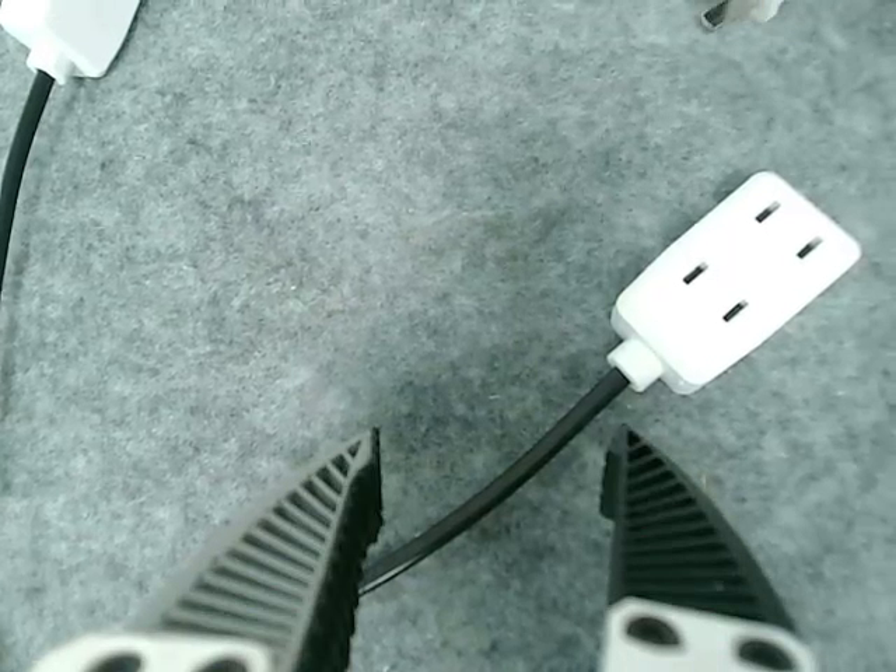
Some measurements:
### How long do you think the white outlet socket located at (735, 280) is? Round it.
About 2 inches

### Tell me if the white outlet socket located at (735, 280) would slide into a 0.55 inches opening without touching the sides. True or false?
False

